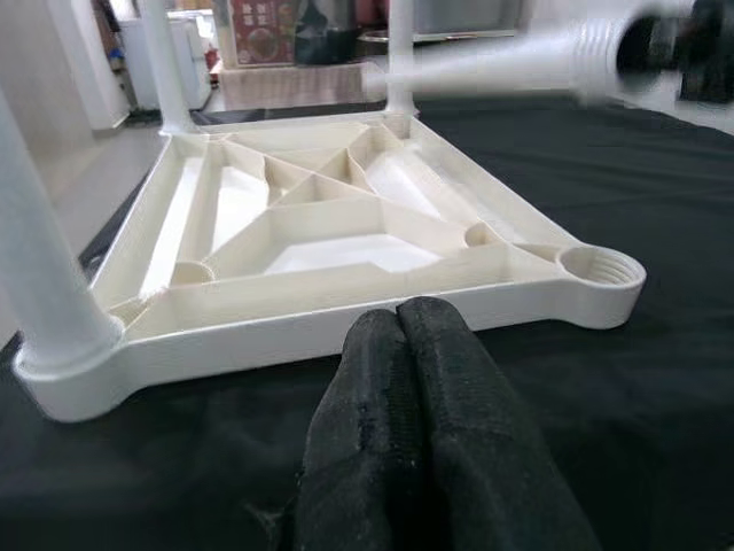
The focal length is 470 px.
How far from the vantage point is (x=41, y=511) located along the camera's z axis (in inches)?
8.77

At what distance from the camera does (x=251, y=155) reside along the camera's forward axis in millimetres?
573

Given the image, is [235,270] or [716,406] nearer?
[716,406]

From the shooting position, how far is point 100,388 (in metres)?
0.25

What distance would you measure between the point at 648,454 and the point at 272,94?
1.33 metres

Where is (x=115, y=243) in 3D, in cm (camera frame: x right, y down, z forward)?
(-19.9, -2.6, 35.7)

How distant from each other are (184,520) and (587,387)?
23.3 cm

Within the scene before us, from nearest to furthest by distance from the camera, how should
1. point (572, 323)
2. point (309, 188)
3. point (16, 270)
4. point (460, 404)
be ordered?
point (460, 404), point (16, 270), point (572, 323), point (309, 188)

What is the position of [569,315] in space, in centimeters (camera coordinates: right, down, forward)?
(13.5, 2.6, 31.0)

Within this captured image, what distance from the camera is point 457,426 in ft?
0.20

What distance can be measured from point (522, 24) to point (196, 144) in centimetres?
91.1

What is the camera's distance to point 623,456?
253mm

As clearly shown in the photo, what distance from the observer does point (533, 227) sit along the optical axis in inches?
15.19

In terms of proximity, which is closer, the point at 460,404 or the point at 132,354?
the point at 460,404

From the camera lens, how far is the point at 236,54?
4.307 feet

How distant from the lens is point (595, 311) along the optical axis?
0.30 m

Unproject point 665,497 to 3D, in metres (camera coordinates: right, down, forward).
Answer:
(0.162, 0.121, 0.249)

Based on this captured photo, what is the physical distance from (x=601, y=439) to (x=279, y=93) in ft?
4.33

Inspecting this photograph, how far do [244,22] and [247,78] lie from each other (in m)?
0.15

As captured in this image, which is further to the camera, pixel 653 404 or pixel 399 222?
pixel 399 222

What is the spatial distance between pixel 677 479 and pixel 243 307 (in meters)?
0.28

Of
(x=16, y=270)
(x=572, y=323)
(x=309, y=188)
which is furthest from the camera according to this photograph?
(x=309, y=188)

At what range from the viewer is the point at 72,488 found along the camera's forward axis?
0.23 meters
